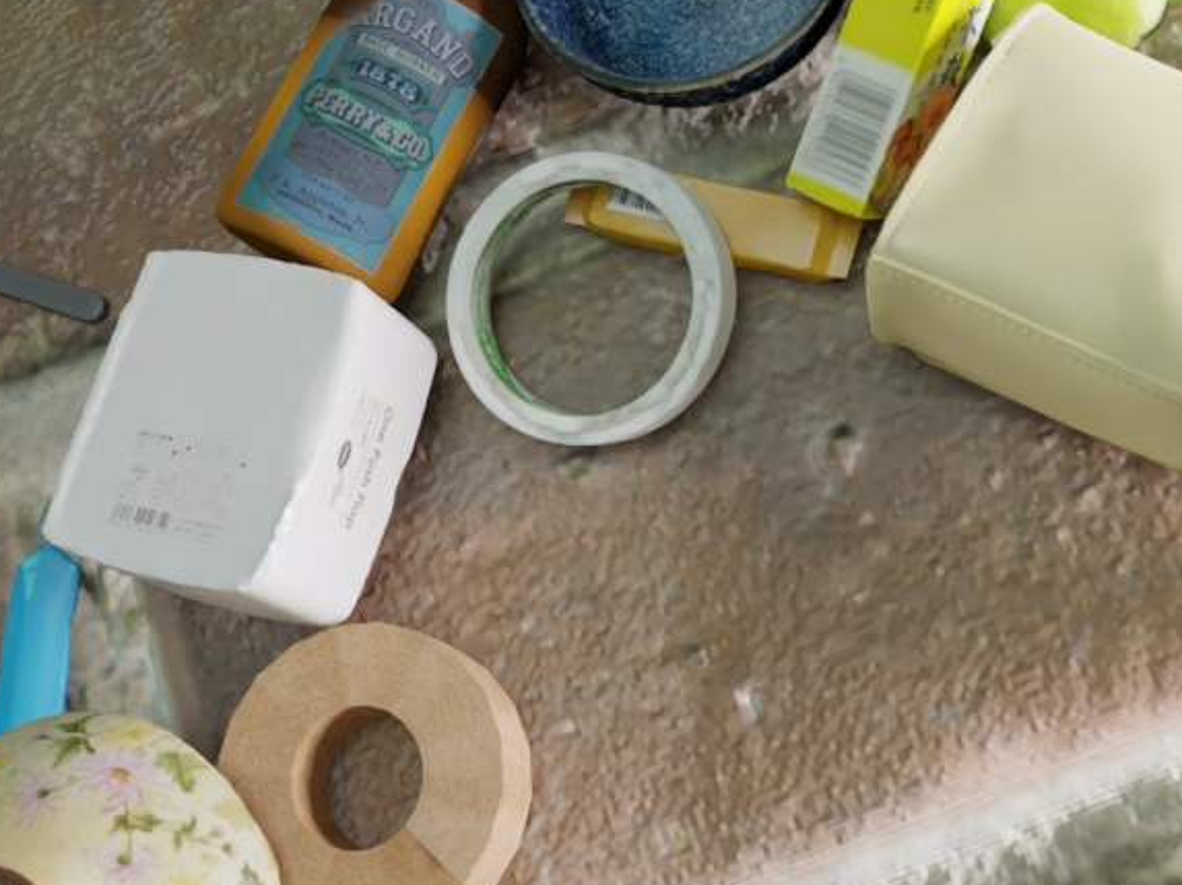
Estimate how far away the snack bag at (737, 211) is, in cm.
61.4
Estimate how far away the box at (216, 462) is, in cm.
62.5
